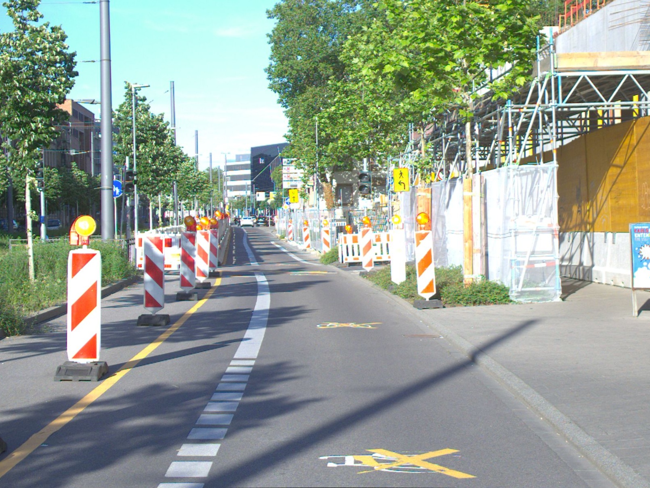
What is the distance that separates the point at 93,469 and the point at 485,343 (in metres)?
8.53

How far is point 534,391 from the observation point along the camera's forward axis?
1180cm

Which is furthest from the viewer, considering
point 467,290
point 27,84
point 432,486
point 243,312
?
point 27,84

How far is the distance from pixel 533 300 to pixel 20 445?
14.8 meters

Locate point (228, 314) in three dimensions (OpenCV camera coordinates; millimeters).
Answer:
(-1501, 1090, 21697)

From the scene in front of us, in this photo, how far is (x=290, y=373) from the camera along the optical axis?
1356 cm

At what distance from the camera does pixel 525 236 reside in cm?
2292

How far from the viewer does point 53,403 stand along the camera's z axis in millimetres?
11161

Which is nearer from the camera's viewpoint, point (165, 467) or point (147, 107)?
point (165, 467)

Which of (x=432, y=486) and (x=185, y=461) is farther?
(x=185, y=461)

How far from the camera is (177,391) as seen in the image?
12.1 m

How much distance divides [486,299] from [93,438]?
14191 mm

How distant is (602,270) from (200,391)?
1735cm

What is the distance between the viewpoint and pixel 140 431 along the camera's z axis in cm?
980

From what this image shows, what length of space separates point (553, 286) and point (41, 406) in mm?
13391

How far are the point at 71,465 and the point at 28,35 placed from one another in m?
20.7

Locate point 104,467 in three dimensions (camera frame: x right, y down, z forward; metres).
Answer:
(-1.34, 1.35, 8.48)

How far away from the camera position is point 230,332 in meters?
18.3

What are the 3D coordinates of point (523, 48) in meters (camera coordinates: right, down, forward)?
(3.53, -3.44, 24.68)

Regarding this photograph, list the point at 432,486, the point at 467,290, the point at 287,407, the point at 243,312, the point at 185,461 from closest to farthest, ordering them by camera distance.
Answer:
the point at 432,486
the point at 185,461
the point at 287,407
the point at 243,312
the point at 467,290

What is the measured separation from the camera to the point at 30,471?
824 cm

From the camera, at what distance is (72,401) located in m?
11.3

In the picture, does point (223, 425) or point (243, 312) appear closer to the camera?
point (223, 425)
